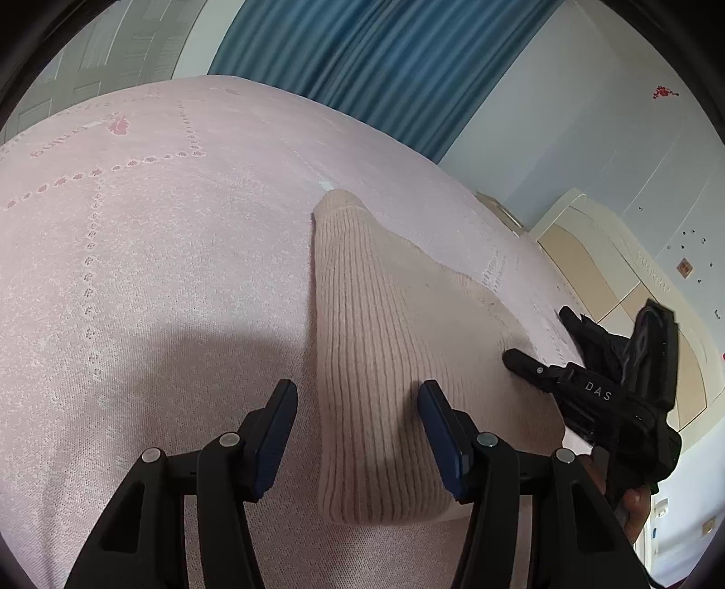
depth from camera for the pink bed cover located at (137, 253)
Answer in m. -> 0.158 meters
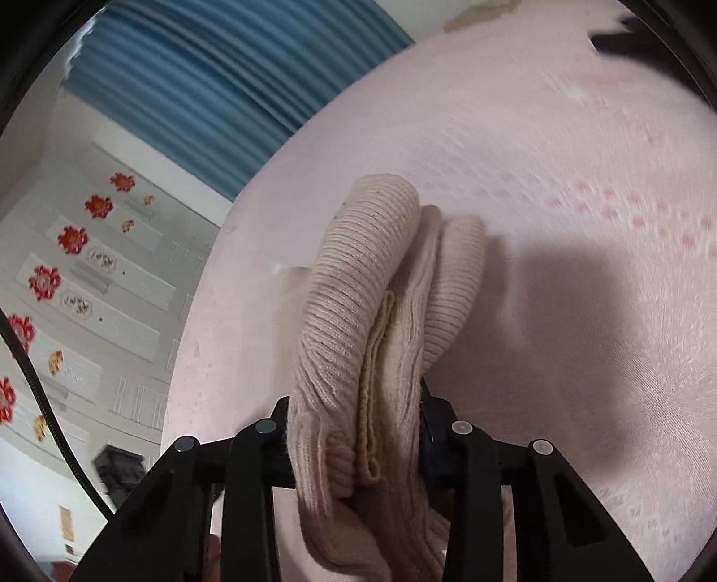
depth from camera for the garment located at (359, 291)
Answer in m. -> 0.105 meters
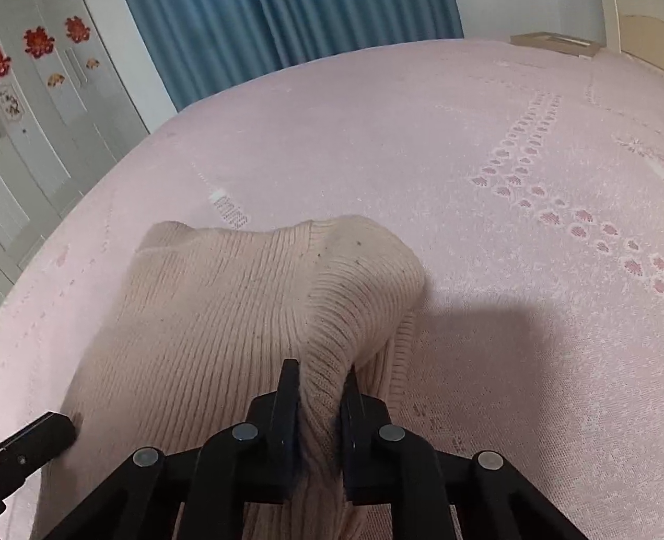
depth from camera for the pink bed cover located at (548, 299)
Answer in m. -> 0.162 meters
